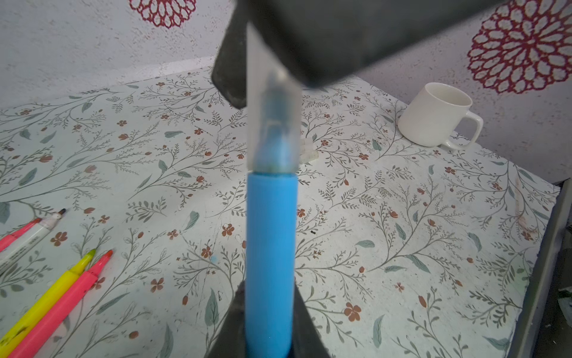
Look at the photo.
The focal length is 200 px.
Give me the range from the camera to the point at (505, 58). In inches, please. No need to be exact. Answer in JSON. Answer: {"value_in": 16}
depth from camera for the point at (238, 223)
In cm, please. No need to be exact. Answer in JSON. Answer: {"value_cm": 27}
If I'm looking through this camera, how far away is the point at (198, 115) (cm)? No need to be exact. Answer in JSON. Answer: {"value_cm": 41}
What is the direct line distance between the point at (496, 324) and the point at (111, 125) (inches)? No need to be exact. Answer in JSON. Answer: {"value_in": 24}
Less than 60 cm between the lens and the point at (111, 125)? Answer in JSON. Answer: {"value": true}
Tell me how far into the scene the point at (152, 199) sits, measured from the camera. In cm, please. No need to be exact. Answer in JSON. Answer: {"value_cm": 28}
